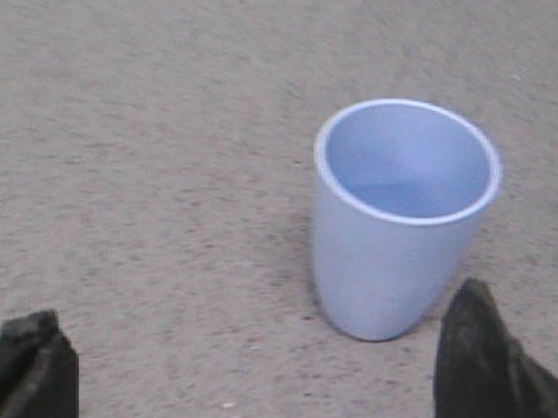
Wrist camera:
Operator: Say how far the spot at pixel x=25, y=335 is from the spot at pixel x=531, y=338. Use inches. Just the number.
Robot: 13.2
Operator: For this image, determine the depth of the spot at pixel x=205, y=141. Use inches. Just the number.
Robot: 18.8
Operator: Depth reading at the spot at pixel x=531, y=338, in inches? Just the number.
Robot: 15.2
Operator: Estimate the distance between the camera and the spot at pixel x=143, y=109. Use inches. Just the number.
Robot: 19.5
Operator: Is it the spot at pixel x=25, y=335 or the spot at pixel x=64, y=140 that's closer to the camera?
Robot: spot at pixel x=25, y=335
Operator: Looking at this photo, what's the depth of the spot at pixel x=370, y=74, in inches? Just the number.
Robot: 21.2
Operator: i need the depth for the spot at pixel x=241, y=84
Use inches. Just the number.
Robot: 20.5
